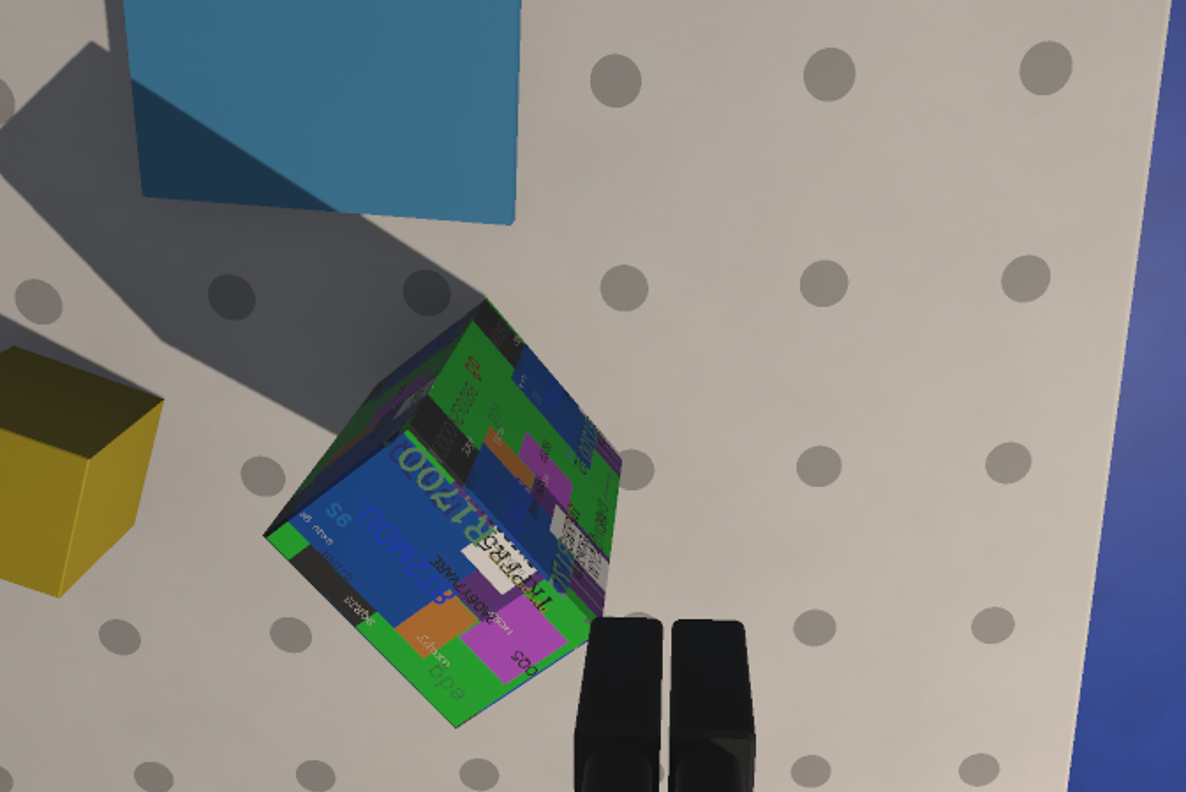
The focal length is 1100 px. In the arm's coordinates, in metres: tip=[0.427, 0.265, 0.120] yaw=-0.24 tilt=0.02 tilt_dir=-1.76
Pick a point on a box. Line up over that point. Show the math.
Box: at (462, 517)
Where the gripper would land: (675, 261)
Gap right in the image ≈ -0.042 m
Gap up in the image ≈ -0.031 m
Image right, in the arm's axes = (cos(yaw), sin(yaw)) = (cos(-0.24), sin(-0.24)) = (0.971, -0.238)
Image up, in the arm's axes = (-sin(yaw), cos(yaw)) = (0.238, 0.971)
Move = gap right × image right + gap up × image up = -0.042 × (0.971, -0.238) + (-0.031) × (0.238, 0.971) = (-0.048, -0.020) m
Goal = tip + move = (0.427, 0.265) + (-0.048, -0.020) = (0.379, 0.245) m
Length of the move = √((-0.048)² + (-0.020)²) = 0.052 m
Already lined up (within 0.02 m)? 0.052 ≥ 0.02, so no
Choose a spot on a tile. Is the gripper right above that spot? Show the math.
Tile: at (330, 99)
Where the gripper would land: (675, 261)
Gap right in the image ≈ -0.087 m
Gap up in the image ≈ 0.041 m
Image right, in the arm's axes = (cos(yaw), sin(yaw)) = (cos(-0.24), sin(-0.24)) = (0.971, -0.238)
Image up, in the arm's axes = (-sin(yaw), cos(yaw)) = (0.238, 0.971)
Move = gap right × image right + gap up × image up = -0.087 × (0.971, -0.238) + 0.041 × (0.238, 0.971) = (-0.075, 0.061) m
Goal = tip + move = (0.427, 0.265) + (-0.075, 0.061) = (0.352, 0.326) m
Length of the move = √((-0.075)² + 0.061²) = 0.097 m
Lined up (within 0.02 m)? 0.097 ≥ 0.02, so no
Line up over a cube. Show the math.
Cube: at (27, 468)
Where the gripper would land: (675, 261)
Gap right in the image ≈ -0.162 m
Gap up in the image ≈ -0.046 m
Image right, in the arm's axes = (cos(yaw), sin(yaw)) = (cos(-0.24), sin(-0.24)) = (0.971, -0.238)
Image up, in the arm's axes = (-sin(yaw), cos(yaw)) = (0.238, 0.971)
Move = gap right × image right + gap up × image up = -0.162 × (0.971, -0.238) + (-0.046) × (0.238, 0.971) = (-0.168, -0.006) m
Goal = tip + move = (0.427, 0.265) + (-0.168, -0.006) = (0.259, 0.259) m
Length of the move = √((-0.168)² + (-0.006)²) = 0.168 m
Already lined up (within 0.02 m)? 0.168 ≥ 0.02, so no
